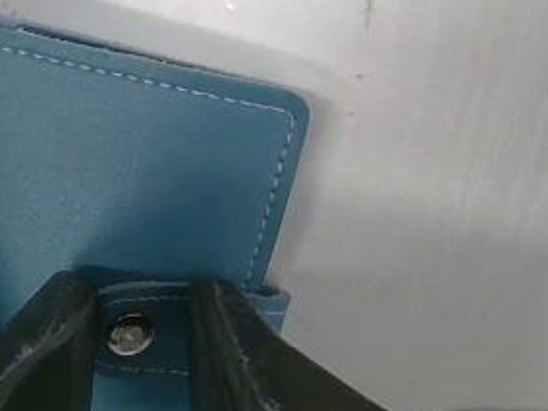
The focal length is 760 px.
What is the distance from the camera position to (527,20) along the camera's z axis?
139 millimetres

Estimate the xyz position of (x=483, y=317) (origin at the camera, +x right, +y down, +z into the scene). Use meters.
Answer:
(0.041, 0.023, 0.156)

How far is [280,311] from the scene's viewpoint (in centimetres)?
15.6

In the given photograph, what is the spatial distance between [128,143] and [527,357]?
8.9cm

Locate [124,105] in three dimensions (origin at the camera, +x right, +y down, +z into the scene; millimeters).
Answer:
(-28, -18, 138)

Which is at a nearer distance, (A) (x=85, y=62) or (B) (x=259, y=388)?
(B) (x=259, y=388)

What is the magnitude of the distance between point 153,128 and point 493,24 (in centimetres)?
6.3

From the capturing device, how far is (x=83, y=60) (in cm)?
13.6

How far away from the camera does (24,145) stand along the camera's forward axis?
140 mm

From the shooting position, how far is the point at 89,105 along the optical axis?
0.452 feet

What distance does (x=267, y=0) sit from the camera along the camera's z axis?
14.4 cm

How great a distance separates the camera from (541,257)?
0.151 meters

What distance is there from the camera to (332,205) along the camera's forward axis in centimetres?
15.3

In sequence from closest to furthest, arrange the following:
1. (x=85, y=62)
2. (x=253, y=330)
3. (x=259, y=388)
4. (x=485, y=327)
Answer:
(x=259, y=388) → (x=253, y=330) → (x=85, y=62) → (x=485, y=327)

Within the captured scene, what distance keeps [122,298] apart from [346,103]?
5.8cm

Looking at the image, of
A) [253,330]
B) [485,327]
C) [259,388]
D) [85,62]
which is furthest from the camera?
[485,327]

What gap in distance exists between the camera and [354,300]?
0.520 ft

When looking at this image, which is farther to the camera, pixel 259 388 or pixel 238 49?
pixel 238 49

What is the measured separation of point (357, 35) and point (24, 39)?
62 mm

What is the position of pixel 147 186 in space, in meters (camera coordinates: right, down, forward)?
(-0.024, -0.003, 0.142)

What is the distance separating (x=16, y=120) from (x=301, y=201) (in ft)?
0.193

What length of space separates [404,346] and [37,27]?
100mm
